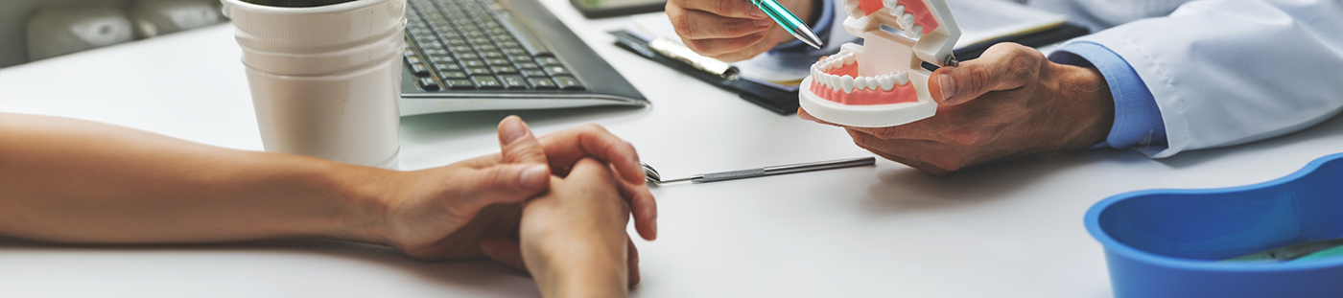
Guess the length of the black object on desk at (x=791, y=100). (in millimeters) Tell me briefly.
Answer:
It's about 312 mm long.
